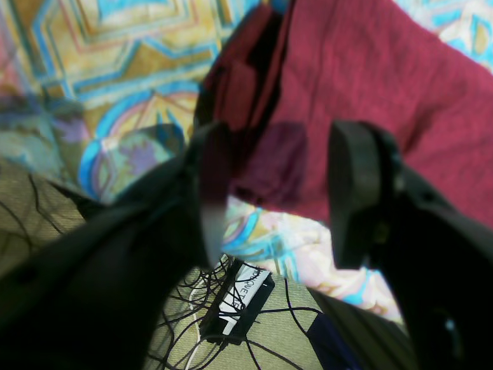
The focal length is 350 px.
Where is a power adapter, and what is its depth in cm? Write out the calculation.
Position in the image: (236, 308)
Edge pixels: (216, 296), (257, 315)
Apparent size = √((257 − 216)² + (315 − 296)²) = 45 px
Actual size ≈ 13.1 cm
Depth = focal length × actual size ÷ apparent size = 350 × 13.1 ÷ 45 = 101.9 cm
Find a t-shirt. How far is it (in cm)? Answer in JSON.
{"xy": [417, 92], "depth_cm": 18.1}
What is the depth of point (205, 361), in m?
1.01
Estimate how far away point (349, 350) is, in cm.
48.0
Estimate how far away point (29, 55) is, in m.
0.14
